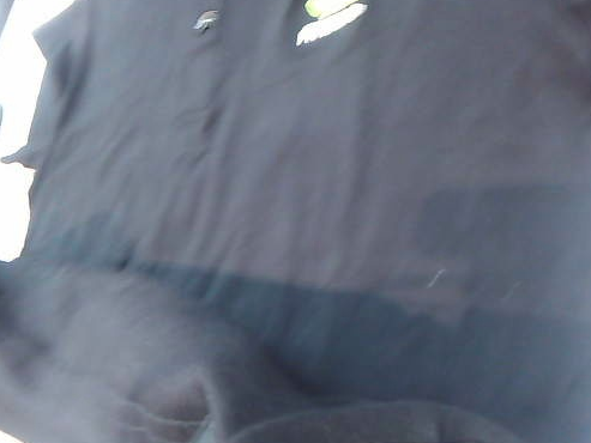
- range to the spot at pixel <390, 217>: 0.228 meters
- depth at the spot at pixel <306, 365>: 0.242 meters
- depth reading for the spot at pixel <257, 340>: 0.260 meters
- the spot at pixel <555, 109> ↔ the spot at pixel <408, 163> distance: 0.058 meters
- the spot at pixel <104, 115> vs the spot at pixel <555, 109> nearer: the spot at pixel <555, 109>
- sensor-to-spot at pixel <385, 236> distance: 0.228 meters
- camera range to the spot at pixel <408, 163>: 0.228 meters
